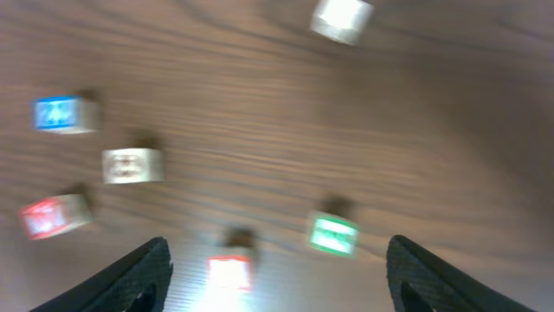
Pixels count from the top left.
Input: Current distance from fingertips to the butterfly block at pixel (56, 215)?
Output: 24.8 centimeters
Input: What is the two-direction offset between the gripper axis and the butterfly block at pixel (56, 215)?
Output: left 19.5 centimeters, down 8.1 centimeters
